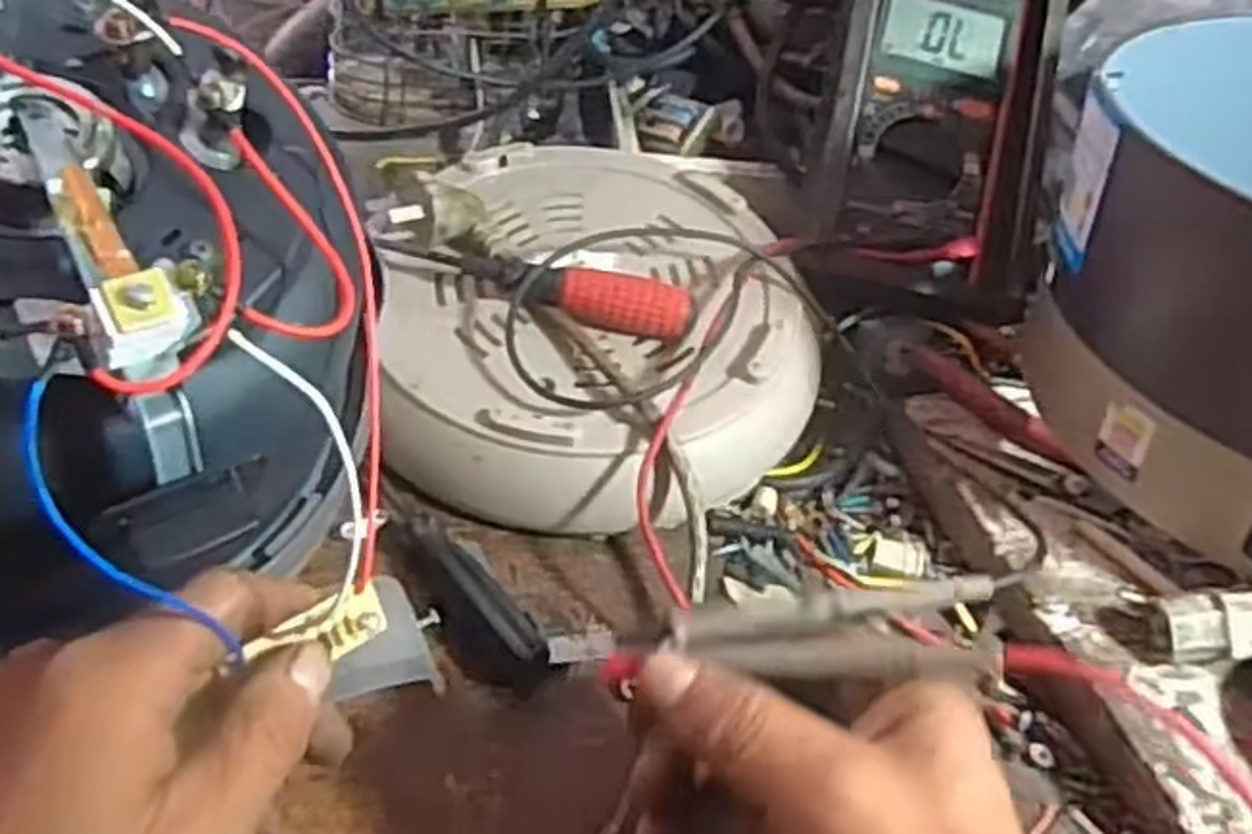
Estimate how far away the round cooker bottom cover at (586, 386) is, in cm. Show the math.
Endpoints: (381, 342), (821, 342)
Real size ≈ 19.8 cm
Apparent size = 821 - 381 = 440 px
Focal length ≈ 1150 px
Depth = focal length * real size / apparent size = 1150 * 19.8 / 440 = 51.8 cm
